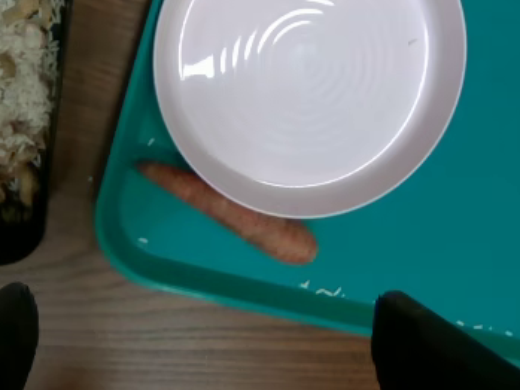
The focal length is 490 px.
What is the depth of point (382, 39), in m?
0.30
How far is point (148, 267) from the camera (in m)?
0.30
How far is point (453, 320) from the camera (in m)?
0.35
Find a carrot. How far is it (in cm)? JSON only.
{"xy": [283, 238], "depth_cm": 29.1}
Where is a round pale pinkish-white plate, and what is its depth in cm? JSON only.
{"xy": [310, 55], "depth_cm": 29.3}
